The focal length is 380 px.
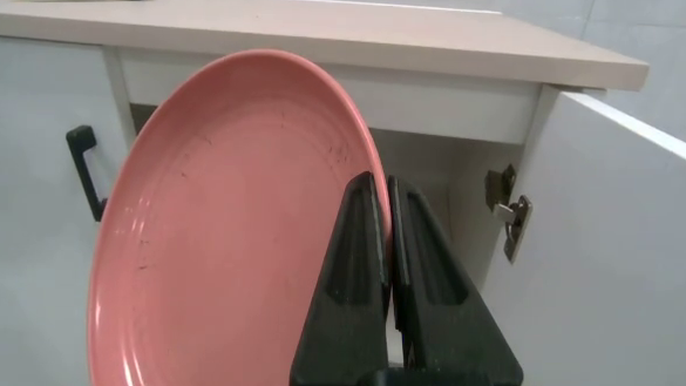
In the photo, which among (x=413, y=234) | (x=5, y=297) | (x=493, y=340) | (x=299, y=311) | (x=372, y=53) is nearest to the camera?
(x=493, y=340)

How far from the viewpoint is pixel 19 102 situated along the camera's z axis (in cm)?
39.2

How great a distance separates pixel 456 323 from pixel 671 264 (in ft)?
0.587

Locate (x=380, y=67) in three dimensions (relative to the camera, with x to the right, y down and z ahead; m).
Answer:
(0.029, -0.094, 0.290)

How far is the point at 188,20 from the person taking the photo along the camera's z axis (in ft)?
1.141

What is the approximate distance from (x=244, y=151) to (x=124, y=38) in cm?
23.7

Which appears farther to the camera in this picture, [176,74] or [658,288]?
[176,74]

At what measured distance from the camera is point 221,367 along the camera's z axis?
158 mm

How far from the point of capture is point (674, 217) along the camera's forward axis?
0.609 ft

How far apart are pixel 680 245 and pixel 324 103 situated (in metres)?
0.186

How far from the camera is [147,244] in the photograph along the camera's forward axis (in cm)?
19.7

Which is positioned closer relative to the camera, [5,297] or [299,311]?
[299,311]

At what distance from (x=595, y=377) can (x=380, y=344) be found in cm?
23.6

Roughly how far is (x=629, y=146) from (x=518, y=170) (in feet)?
0.443

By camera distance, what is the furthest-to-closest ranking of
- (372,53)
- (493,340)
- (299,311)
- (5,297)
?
1. (5,297)
2. (372,53)
3. (299,311)
4. (493,340)

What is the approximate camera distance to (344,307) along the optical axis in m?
0.079

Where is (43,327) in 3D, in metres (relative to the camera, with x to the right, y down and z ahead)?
(-0.425, 0.192, 0.556)

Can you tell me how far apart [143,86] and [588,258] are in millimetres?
392

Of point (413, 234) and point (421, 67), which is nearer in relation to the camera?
point (413, 234)

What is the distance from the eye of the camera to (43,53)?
36.0 centimetres

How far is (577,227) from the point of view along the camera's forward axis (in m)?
0.261

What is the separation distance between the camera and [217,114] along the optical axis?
0.592 ft

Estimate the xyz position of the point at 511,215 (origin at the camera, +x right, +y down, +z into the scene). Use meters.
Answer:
(0.154, 0.021, 0.346)
